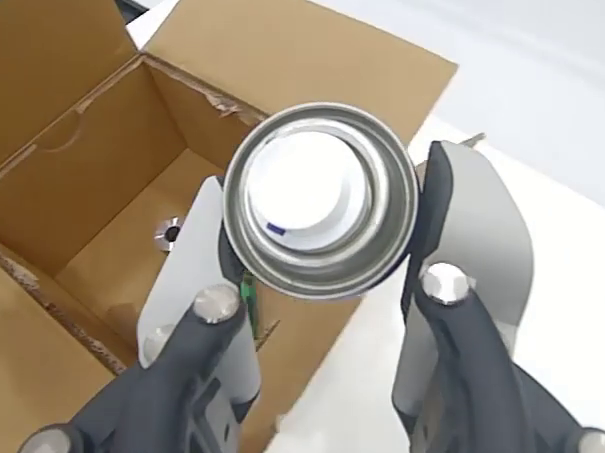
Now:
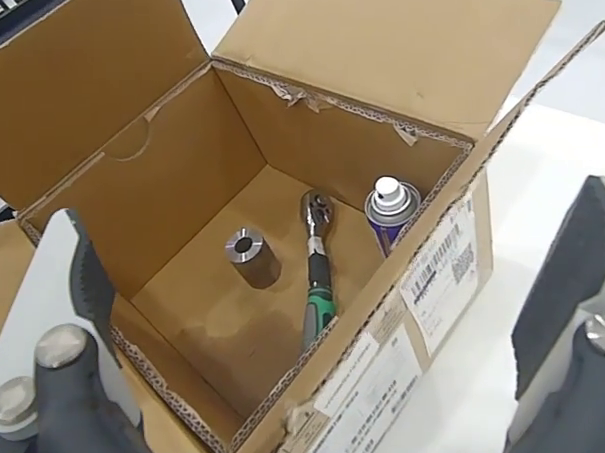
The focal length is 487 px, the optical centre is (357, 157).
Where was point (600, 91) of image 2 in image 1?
[491, 76]
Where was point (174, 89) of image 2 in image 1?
[105, 80]
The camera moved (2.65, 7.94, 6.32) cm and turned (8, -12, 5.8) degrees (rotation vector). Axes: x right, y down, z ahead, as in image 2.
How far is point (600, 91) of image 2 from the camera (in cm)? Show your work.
In image 1: (491, 76)
Lens distortion: small
Without the rotation = (491, 76) rotated by (-8, 12, -5.8) degrees = (600, 122)
Parallax in y = 122 - 91 = 31 px
Pixels from centre = 122 - 157 = -35 px
Depth = (focal length × move down - pixels from centre × move ahead) / parallax = (487 × 7.94 - (-35) × 6.32) / 31 = (3866.78 - (-221.2)) / 31 = 4087.98 / 31 = 131.9 cm
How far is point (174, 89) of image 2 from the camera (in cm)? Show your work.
In image 1: (105, 80)
Lens distortion: small
Without the rotation = (105, 80) rotated by (-8, 12, -5.8) degrees = (222, 171)
Parallax in y = 171 - 89 = 82 px
Pixels from centre = 171 - 157 = 14 px
Depth = (focal length × move down - pixels from centre × move ahead) / parallax = (487 × 7.94 - 14 × 6.32) / 82 = (3866.78 - 88.48) / 82 = 3778.3 / 82 = 46.1 cm
